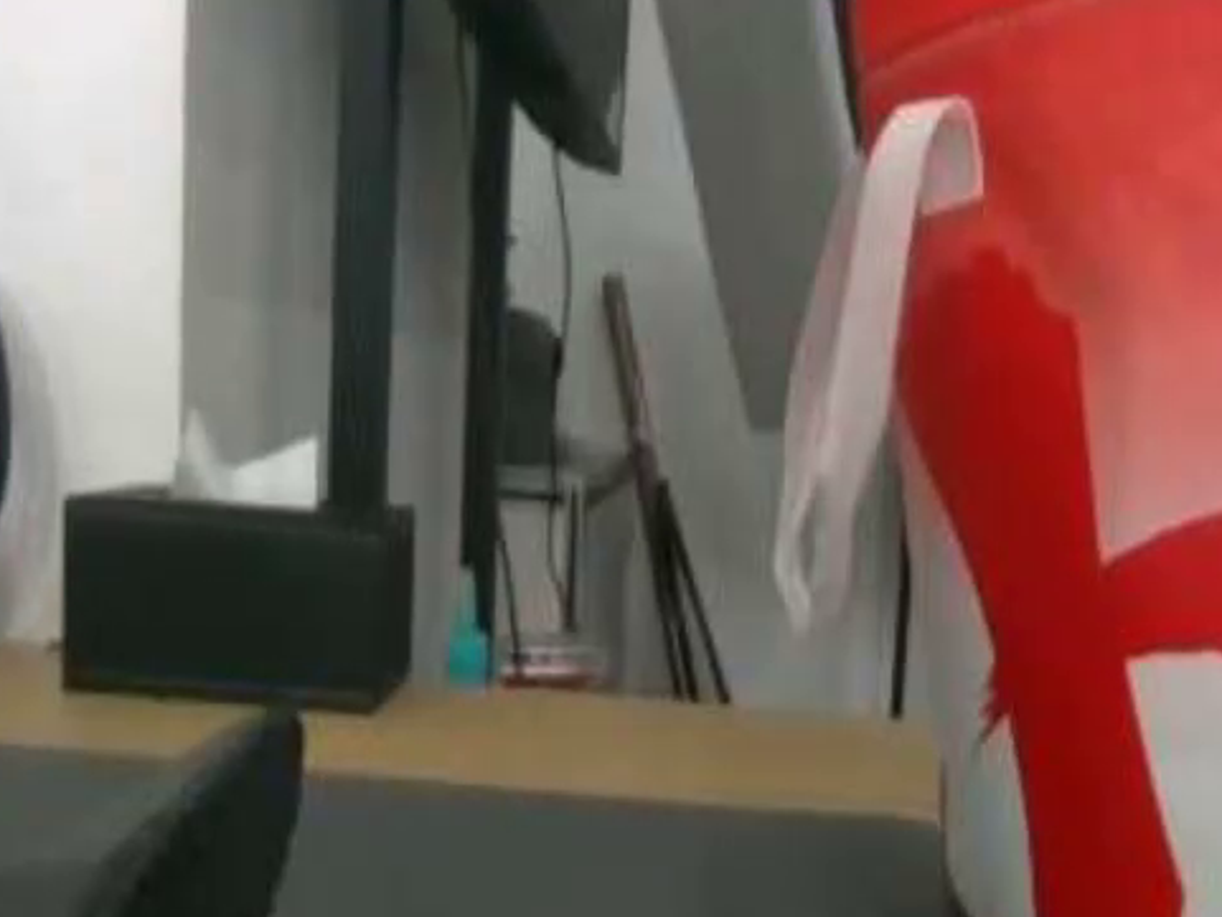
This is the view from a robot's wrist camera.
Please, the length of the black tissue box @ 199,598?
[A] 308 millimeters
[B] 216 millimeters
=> [B] 216 millimeters
